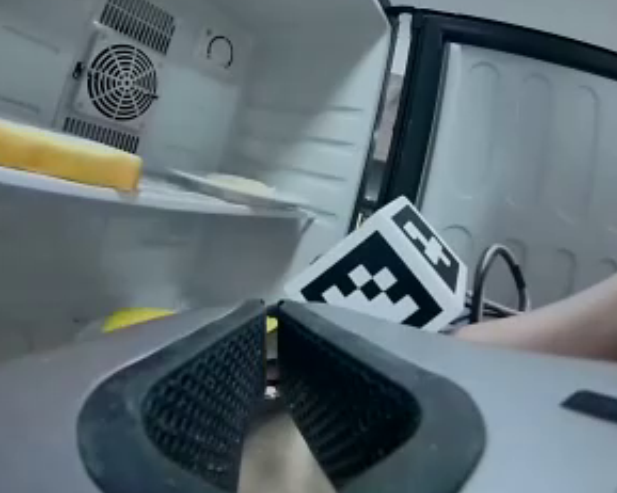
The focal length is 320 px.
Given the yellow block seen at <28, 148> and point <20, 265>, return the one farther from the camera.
Point <20, 265> is deeper.

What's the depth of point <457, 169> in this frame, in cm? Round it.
31 cm, roughly.

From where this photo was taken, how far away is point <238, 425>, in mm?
Roughly 103 mm.

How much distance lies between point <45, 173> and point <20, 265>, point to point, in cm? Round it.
That's roughly 20 cm.

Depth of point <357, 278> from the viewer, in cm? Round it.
I'd estimate 17 cm.

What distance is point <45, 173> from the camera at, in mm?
121 mm.

